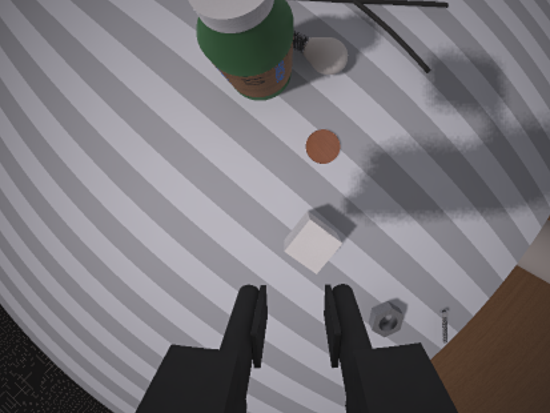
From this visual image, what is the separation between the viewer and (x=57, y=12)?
0.20 metres

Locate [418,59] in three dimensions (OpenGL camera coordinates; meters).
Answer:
(0.109, 0.112, -0.189)

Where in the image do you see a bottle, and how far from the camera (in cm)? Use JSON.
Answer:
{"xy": [236, 8], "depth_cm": 8.1}

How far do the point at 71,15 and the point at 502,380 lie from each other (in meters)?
2.28

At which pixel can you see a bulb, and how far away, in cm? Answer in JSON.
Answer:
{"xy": [321, 52], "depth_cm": 17.4}

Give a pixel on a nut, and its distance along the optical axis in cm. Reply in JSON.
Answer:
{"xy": [389, 324], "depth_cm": 23.1}

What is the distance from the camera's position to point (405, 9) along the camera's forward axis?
186mm

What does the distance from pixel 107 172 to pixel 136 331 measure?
0.15 metres

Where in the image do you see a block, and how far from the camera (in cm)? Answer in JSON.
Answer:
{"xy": [312, 243], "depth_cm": 19.6}

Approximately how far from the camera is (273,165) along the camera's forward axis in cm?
21.5

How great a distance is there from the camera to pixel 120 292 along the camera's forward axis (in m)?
0.24

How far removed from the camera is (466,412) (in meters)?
1.29

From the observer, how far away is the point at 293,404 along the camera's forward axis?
0.852ft

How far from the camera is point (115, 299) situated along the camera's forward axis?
0.24 m

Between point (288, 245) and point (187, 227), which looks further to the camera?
point (187, 227)

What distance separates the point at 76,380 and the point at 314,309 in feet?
1.04

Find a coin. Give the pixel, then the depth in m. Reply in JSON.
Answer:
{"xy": [322, 147], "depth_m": 0.209}

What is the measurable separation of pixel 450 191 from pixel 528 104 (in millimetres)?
123

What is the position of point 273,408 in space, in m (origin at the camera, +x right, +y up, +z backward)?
(-0.004, -0.210, -0.262)

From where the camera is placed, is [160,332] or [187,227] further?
[160,332]

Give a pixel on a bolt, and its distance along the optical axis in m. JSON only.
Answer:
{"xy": [445, 324], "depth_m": 0.229}

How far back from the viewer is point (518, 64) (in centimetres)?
18.6
